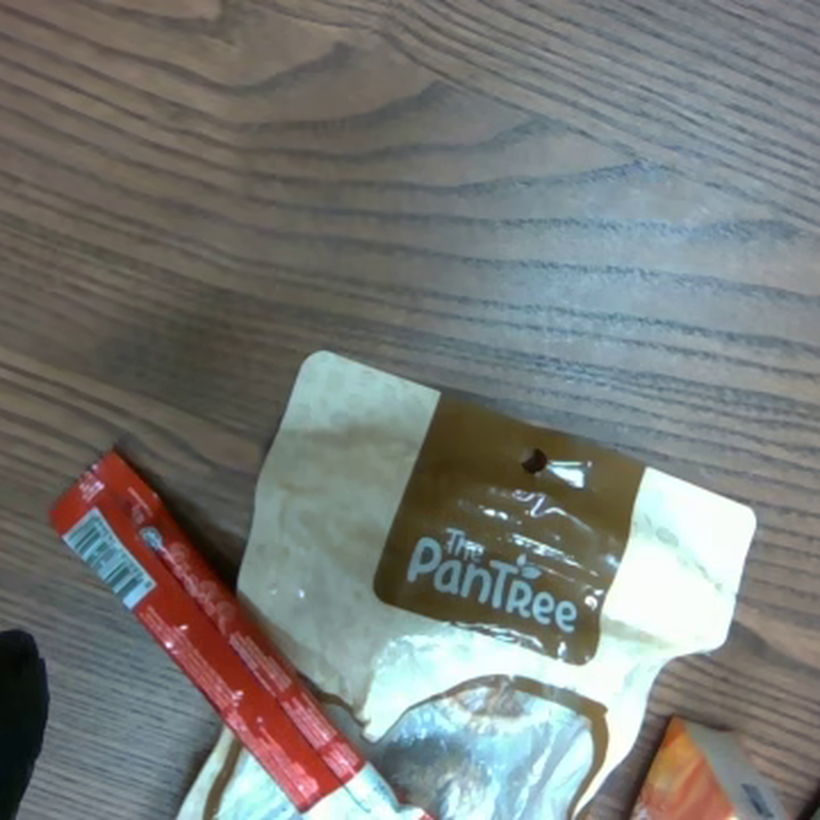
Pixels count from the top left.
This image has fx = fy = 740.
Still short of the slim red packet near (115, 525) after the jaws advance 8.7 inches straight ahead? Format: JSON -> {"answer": false}
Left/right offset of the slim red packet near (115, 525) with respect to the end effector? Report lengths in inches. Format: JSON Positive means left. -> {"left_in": 3.8}
